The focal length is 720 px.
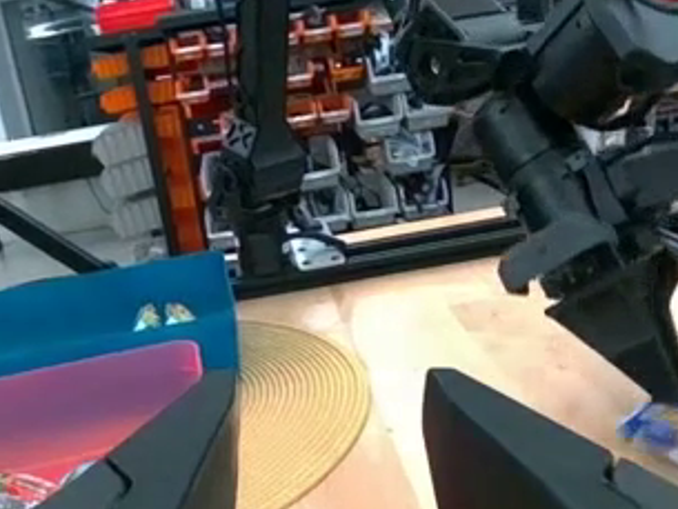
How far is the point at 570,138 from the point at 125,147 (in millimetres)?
2134

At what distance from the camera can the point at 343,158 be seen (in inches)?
92.09

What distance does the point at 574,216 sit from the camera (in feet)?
1.298

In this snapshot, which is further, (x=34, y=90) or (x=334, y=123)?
(x=34, y=90)

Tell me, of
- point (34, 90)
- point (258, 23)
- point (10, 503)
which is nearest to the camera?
point (10, 503)

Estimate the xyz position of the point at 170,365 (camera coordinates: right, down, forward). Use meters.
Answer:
(-0.114, 0.075, 0.474)

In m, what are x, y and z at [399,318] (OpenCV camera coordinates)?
(0.049, 0.055, 0.624)

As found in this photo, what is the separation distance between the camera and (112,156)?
2377 millimetres

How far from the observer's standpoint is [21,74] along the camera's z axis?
13.323ft

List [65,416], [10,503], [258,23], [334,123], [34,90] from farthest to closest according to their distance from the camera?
[34,90]
[334,123]
[258,23]
[65,416]
[10,503]

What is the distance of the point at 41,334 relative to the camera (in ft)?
2.114

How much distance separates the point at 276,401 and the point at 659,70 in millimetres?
314

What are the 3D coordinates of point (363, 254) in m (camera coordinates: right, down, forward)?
(0.023, 0.001, 0.761)

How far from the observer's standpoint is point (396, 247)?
0.777 metres

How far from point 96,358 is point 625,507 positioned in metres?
0.446

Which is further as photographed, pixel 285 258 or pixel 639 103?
pixel 285 258

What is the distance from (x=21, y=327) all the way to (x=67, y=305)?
50 millimetres

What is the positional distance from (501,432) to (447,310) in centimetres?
54.9

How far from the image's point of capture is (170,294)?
64.7 centimetres

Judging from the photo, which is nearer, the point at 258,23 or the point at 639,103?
the point at 639,103

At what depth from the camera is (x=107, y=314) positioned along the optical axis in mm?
647

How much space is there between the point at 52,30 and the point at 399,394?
13.602ft

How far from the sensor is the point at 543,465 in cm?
7.6
